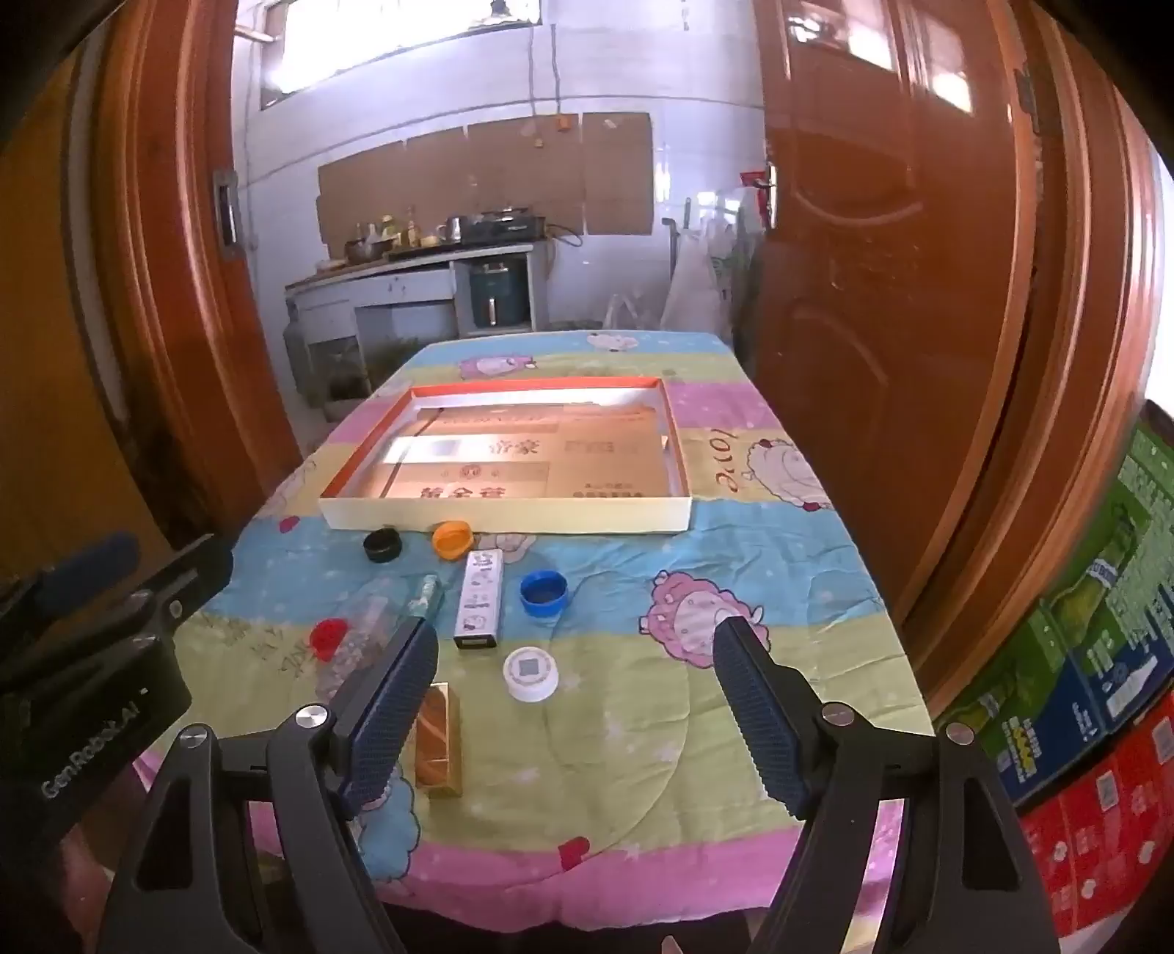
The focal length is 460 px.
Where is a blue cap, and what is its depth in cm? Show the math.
Position in the image: (544, 591)
Edges: (520, 596), (567, 591)
Size in pixels = sqrt((567 - 520)^2 + (596 - 591)^2) = 47 px
Real size ≈ 3.0 cm
Distance from the camera = focal length * real size / size in pixels = 460 * 3.0 / 47 = 29.4 cm
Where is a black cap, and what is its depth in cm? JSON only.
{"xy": [381, 544], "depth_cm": 32.2}
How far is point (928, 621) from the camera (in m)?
0.527
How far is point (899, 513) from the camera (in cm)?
56.8
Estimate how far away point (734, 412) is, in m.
0.495
